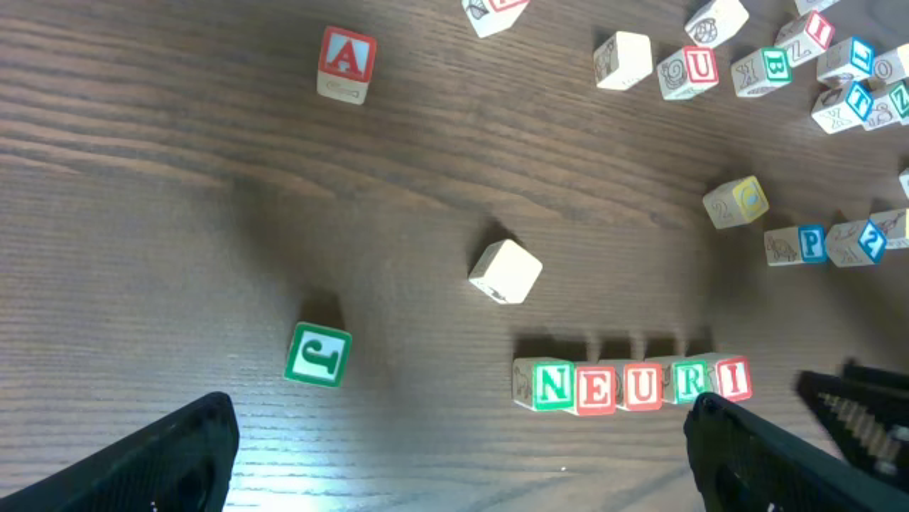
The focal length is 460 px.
(1) If the image were spun half a turn in its own plane, would the pale-sided cube at x=506, y=270 lie to the left or right of the green cube at x=320, y=347?
Solution: left
(2) If sunlight bounced off a mirror at the pale-sided cube at x=506, y=270 and landed on the green cube at x=320, y=347, which way in the frame would the reflected light travel, right or left?
Solution: left
